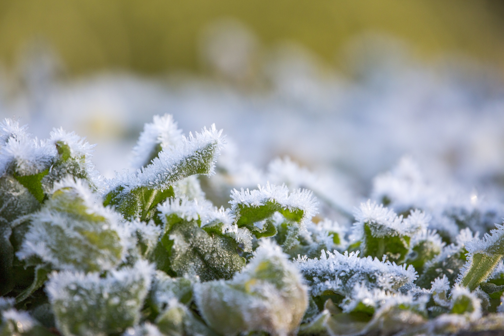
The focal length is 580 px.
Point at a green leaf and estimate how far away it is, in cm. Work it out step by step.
Position in the image: (75, 231)
Endpoints: (31, 224), (124, 242)
Span in pixels = √((124 − 31)² + (242 − 224)²) = 95 px
True span ≈ 2.0 cm
Depth = focal length × true span ÷ span in pixels = 580 × 2.0 ÷ 95 = 12.2 cm
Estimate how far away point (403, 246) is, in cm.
15.2
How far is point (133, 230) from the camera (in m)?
0.129
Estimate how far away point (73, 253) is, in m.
0.121
